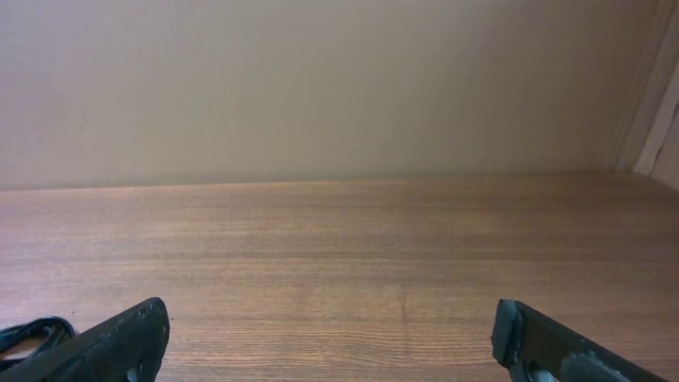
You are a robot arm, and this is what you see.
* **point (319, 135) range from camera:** 617 millimetres
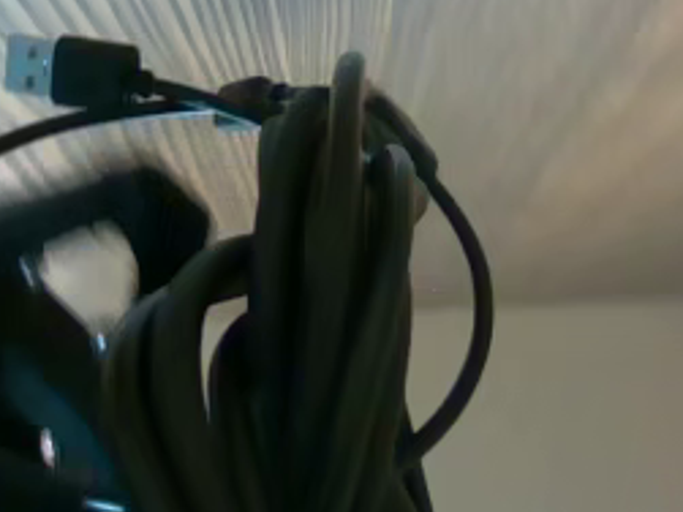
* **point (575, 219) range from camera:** 541 millimetres
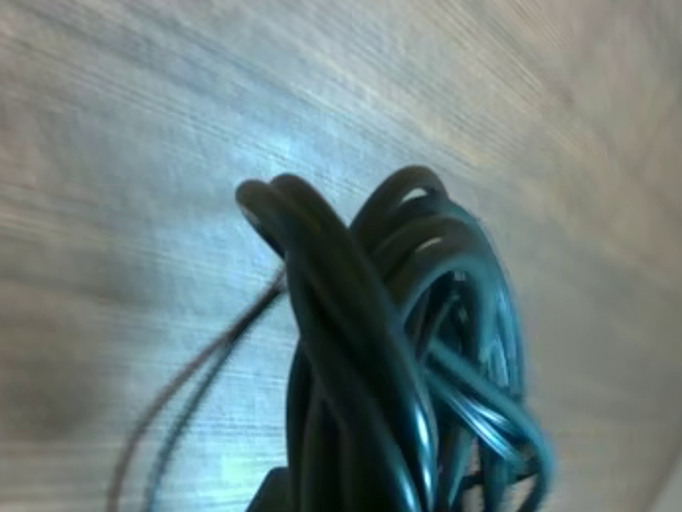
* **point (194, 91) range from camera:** 178 millimetres
